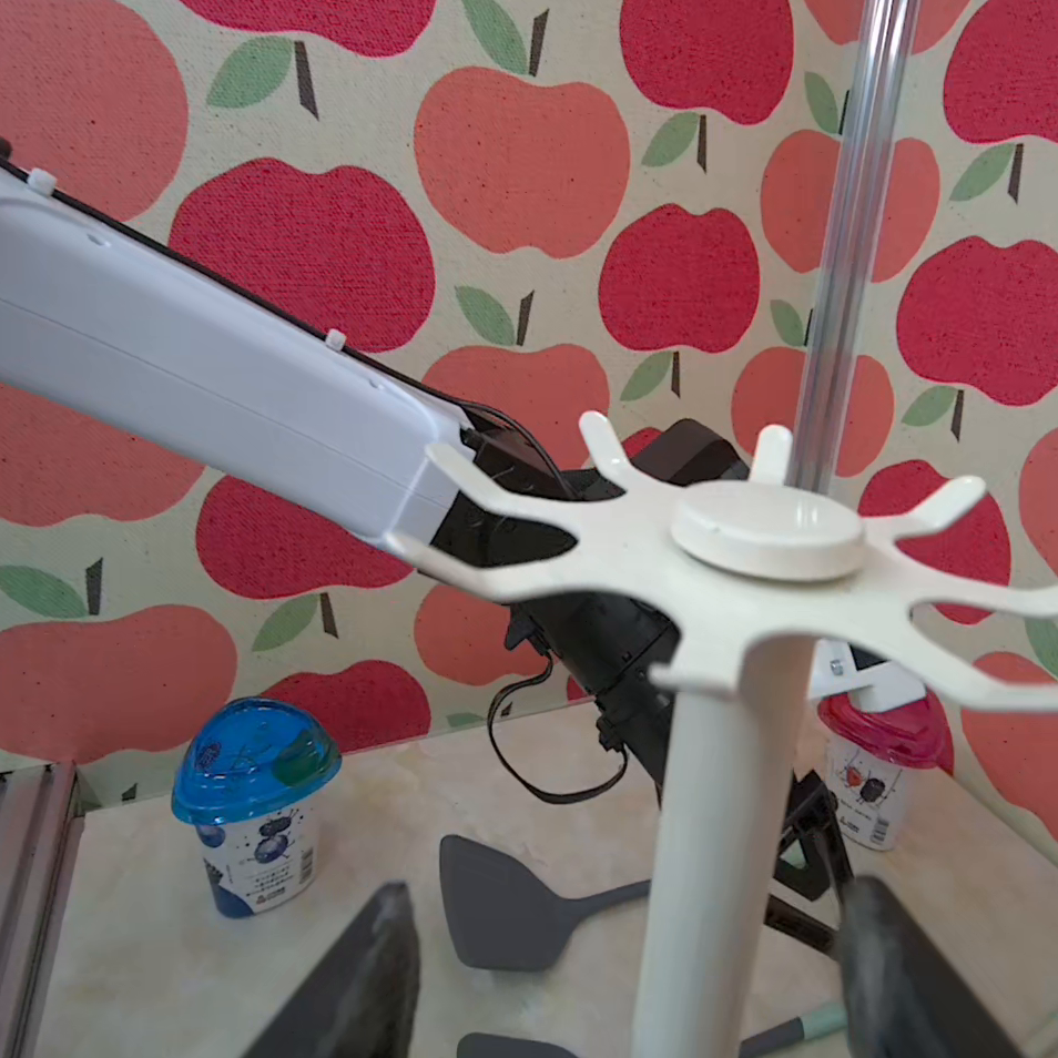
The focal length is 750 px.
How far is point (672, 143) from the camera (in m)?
0.68
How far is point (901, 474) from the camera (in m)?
0.77
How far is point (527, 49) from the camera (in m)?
0.59
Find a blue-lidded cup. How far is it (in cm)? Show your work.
Pixel: (257, 761)
Opposite edges: (173, 789), (312, 824)
Span in pixels = sqrt((312 - 173)^2 + (824 - 789)^2) = 143 px
True span: about 8.8 cm
Depth = focal length * true span / span in pixels = 750 * 8.8 / 143 = 46.2 cm
